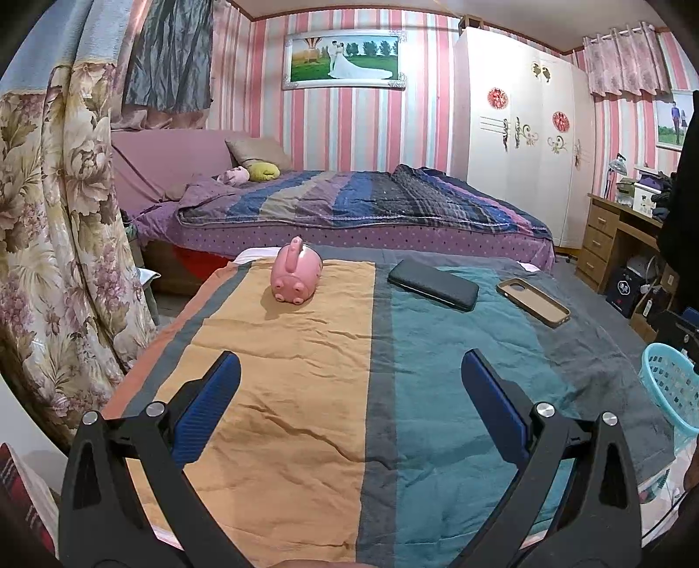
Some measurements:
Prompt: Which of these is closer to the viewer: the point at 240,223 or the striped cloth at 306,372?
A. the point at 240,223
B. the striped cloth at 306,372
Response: B.

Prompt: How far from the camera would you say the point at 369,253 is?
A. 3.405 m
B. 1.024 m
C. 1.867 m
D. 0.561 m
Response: D.

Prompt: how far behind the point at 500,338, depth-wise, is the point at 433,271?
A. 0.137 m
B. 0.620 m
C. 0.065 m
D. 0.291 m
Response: A.

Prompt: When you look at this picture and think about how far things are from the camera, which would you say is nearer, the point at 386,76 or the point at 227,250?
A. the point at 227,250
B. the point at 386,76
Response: A.

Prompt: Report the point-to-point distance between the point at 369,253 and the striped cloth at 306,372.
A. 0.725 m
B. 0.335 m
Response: B.

